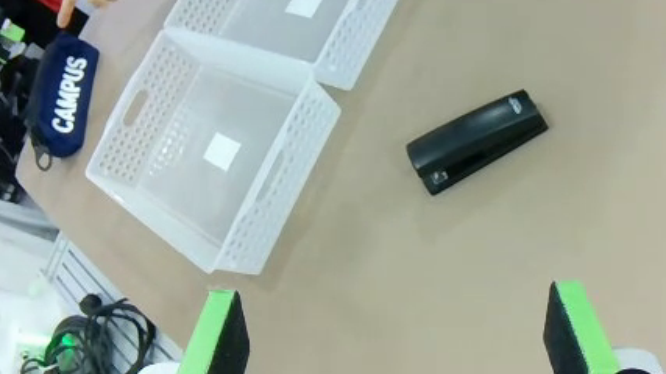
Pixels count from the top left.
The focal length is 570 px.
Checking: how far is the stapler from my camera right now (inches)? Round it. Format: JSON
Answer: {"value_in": 18}
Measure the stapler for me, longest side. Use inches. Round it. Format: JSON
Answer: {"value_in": 4}
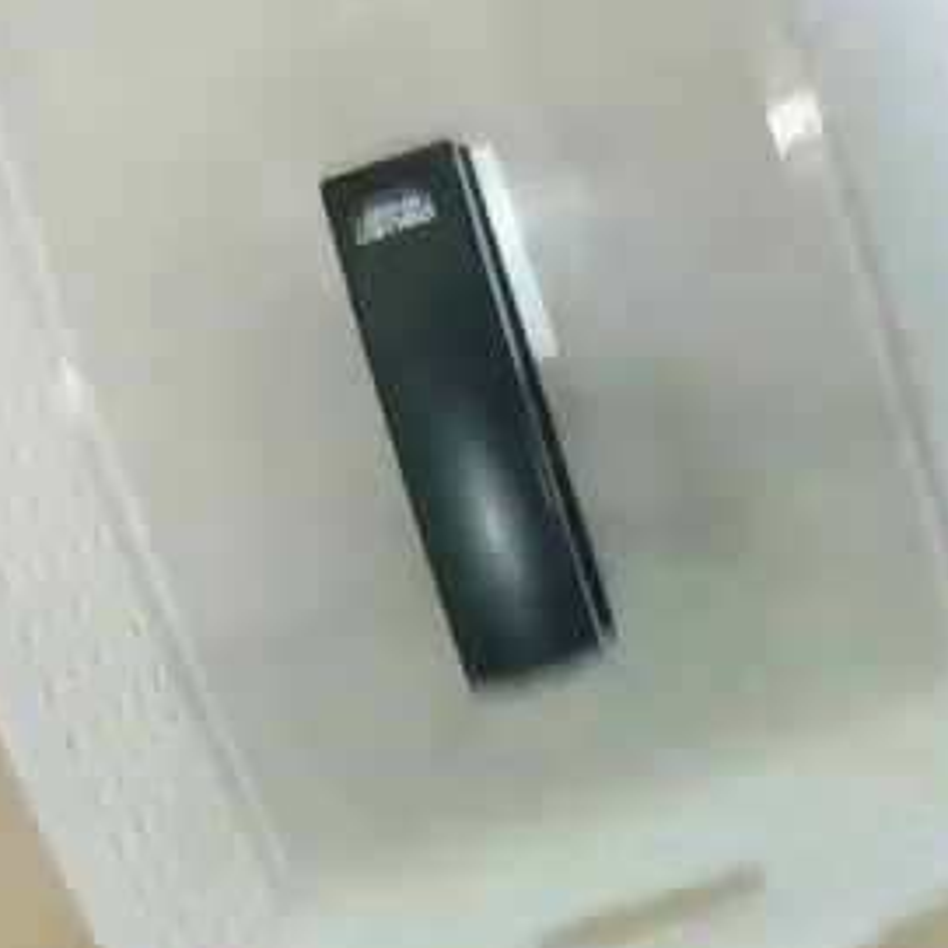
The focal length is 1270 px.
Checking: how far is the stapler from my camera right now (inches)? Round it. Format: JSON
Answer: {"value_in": 10}
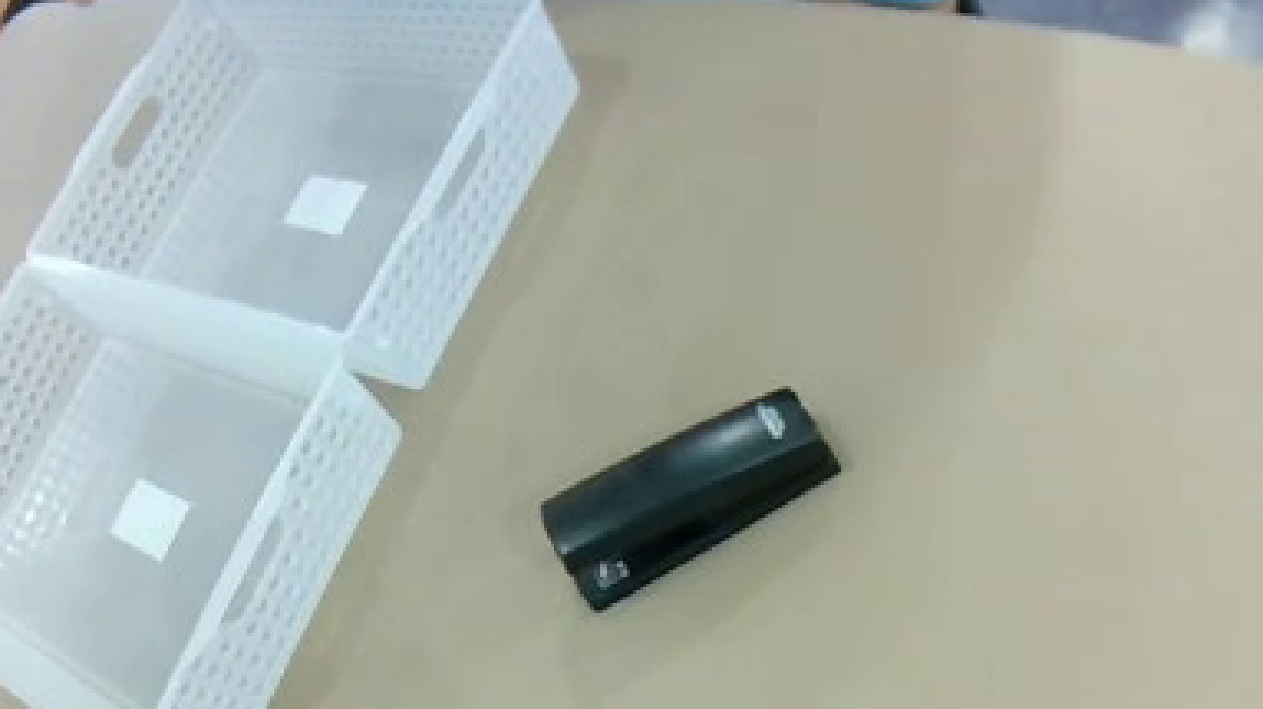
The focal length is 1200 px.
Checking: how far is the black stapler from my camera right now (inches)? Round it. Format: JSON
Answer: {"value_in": 18}
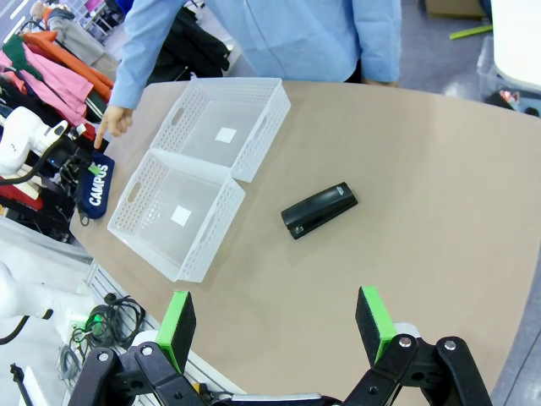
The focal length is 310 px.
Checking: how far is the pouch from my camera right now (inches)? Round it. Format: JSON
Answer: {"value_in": 32}
